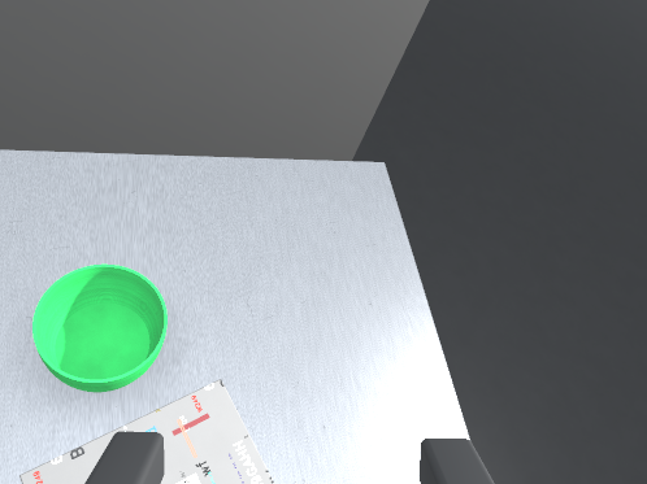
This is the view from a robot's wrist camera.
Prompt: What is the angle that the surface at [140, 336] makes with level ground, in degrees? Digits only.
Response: 1

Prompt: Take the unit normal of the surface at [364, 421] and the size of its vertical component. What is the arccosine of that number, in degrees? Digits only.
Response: 0

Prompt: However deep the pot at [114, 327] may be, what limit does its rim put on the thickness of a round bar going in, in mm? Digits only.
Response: 102

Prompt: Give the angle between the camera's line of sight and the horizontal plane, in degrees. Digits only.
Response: 53

